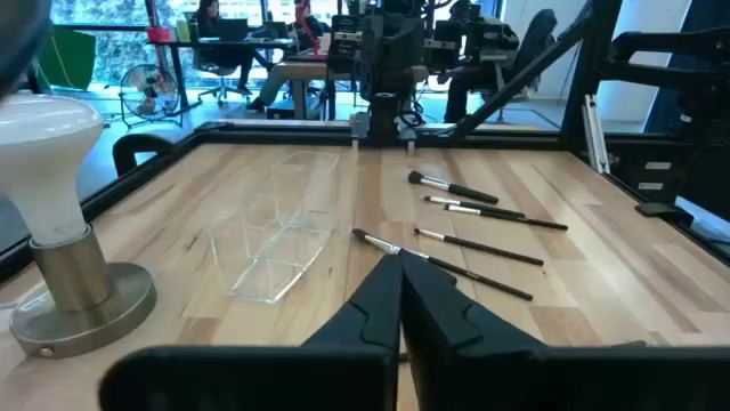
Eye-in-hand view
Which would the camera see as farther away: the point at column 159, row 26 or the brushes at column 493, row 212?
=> I think the point at column 159, row 26.
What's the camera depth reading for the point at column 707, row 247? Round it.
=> I'd say 41 centimeters.
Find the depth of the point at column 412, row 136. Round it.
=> About 70 centimeters from the camera.
